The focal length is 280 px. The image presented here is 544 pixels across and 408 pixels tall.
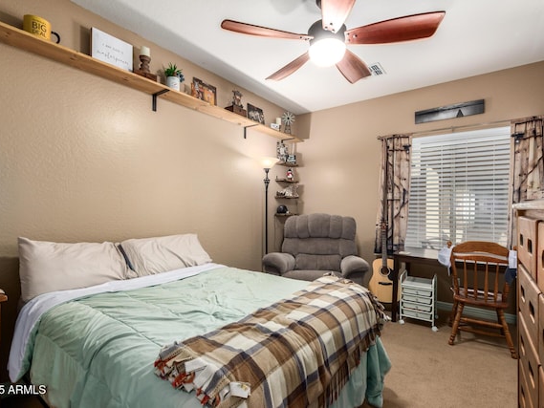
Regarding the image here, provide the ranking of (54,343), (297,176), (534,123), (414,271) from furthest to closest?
(297,176), (414,271), (534,123), (54,343)

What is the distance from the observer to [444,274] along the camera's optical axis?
10.9 ft

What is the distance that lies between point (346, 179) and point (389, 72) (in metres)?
1.51

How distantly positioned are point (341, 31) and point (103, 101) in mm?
2015

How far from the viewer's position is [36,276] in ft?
5.93

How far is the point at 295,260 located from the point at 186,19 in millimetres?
2767

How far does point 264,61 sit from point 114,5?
1375 mm

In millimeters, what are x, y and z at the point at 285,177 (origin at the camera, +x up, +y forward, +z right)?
(426, 4467, 221)

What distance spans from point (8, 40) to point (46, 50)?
0.64 ft

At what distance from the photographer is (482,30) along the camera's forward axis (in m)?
2.33

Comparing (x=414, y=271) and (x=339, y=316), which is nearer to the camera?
(x=339, y=316)

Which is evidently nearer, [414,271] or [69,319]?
[69,319]

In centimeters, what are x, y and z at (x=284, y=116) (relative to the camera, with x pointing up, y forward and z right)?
(136, 435, 20)

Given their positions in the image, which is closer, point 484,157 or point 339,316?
point 339,316

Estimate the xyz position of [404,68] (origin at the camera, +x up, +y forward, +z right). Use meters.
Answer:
(1.49, 3.02, 1.46)

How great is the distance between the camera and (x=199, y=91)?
122 inches

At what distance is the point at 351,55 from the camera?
2208mm

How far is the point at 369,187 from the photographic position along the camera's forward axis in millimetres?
3900

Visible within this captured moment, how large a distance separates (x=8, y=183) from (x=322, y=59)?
2.34 metres

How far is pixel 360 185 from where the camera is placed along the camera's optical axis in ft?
13.0

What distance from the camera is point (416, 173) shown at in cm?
364

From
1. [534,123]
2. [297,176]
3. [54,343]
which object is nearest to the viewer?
[54,343]

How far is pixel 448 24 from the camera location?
227 centimetres
